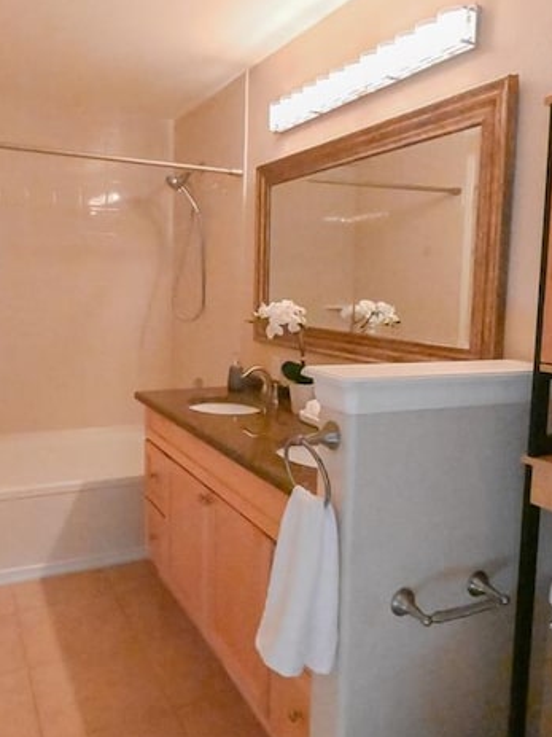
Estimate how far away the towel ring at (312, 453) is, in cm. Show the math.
Edges: (329, 422), (329, 505)
Real size ≈ 16.7 cm
Apparent size = 505 − 422 = 83 px
Focal length ≈ 570 px
Distance from the camera = focal length × real size / apparent size = 570 × 16.7 / 83 = 114.7 cm
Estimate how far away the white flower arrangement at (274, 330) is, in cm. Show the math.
Edges: (278, 299), (286, 385)
Real size ≈ 32.8 cm
Apparent size = √((286 − 278)² + (385 − 299)²) = 86 px
Distance from the camera = focal length × real size / apparent size = 570 × 32.8 / 86 = 217.4 cm
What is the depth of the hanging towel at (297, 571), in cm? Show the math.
Edges: (310, 492), (290, 679)
Real size ≈ 38.9 cm
Apparent size = √((310 − 290)² + (679 − 492)²) = 188 px
Distance from the camera = focal length × real size / apparent size = 570 × 38.9 / 188 = 117.9 cm
